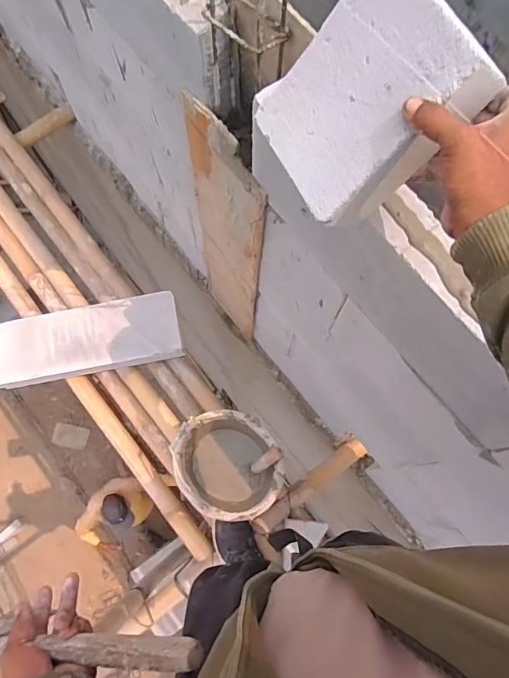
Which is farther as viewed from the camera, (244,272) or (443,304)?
(244,272)

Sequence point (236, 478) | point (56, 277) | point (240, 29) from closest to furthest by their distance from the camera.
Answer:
point (240, 29)
point (236, 478)
point (56, 277)

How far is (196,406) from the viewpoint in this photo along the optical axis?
1453 mm

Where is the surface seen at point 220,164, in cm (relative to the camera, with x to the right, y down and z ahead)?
(-6.5, -33.4, 90.3)

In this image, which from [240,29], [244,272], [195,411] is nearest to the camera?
[240,29]

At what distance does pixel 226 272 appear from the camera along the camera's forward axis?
1361mm

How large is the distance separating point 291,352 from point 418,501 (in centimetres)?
51.8

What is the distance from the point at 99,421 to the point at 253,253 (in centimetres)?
76.5

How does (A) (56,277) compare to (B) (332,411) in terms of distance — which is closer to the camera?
(B) (332,411)

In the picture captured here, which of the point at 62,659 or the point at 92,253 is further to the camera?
the point at 92,253

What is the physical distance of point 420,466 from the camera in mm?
1029

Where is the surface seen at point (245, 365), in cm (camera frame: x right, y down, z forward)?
(-4.6, 14.2, 241.2)

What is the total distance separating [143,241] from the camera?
8.722ft

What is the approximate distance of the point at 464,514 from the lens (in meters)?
0.98

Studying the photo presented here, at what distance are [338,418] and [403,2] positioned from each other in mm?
1105

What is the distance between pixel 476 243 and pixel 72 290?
56.61 inches

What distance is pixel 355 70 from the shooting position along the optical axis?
0.46 metres

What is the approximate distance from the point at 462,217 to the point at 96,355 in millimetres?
1211

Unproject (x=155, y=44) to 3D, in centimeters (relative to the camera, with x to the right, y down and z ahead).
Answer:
(-17.2, -51.0, 82.5)

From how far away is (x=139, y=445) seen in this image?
1429 millimetres

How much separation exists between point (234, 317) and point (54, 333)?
0.58 meters

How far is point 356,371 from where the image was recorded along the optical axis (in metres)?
0.98

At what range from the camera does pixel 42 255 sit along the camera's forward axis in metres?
1.62
